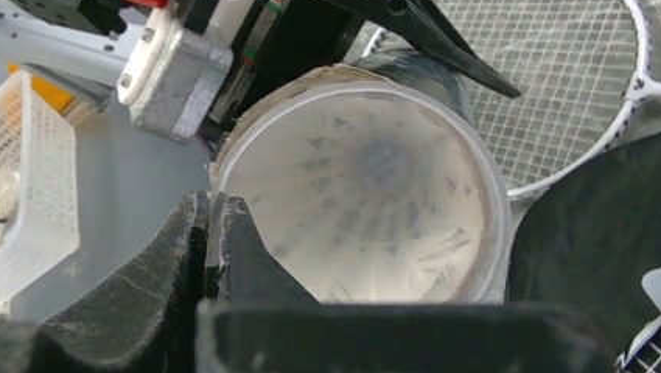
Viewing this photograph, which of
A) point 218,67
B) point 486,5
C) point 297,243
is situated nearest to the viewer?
point 297,243

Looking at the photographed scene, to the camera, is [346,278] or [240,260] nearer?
[240,260]

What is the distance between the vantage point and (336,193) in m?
0.18

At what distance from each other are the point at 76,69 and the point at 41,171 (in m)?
0.28

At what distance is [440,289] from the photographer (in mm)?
176

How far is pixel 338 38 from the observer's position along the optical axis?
326 millimetres

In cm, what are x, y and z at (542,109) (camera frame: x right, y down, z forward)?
(15.2, -5.7, 51.1)

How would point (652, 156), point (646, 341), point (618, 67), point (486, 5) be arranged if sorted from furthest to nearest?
point (486, 5), point (618, 67), point (652, 156), point (646, 341)

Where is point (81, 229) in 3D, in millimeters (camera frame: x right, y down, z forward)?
(-304, 53, 800)

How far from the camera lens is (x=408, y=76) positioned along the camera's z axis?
253 millimetres

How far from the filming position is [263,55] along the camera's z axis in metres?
0.28

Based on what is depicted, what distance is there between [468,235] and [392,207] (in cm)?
2.0

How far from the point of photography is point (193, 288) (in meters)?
0.09

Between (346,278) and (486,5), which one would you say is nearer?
(346,278)

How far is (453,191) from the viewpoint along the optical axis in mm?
175

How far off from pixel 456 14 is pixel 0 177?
2.113ft

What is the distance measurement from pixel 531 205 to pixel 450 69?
0.19 meters

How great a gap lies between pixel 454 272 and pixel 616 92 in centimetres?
36.0

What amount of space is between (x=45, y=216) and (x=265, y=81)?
0.54 metres

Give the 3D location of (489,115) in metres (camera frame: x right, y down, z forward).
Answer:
(0.120, -0.055, 0.534)

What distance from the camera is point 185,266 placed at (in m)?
0.10

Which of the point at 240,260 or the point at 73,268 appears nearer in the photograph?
the point at 240,260

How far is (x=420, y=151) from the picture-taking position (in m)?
0.17
